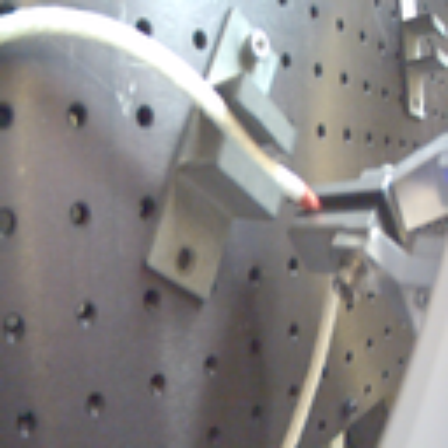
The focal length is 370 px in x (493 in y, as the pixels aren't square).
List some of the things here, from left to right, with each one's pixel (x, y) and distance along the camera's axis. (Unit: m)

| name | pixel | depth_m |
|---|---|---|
| silver metal bracket | [215, 183] | 0.128 |
| silver metal bracket | [414, 26] | 0.245 |

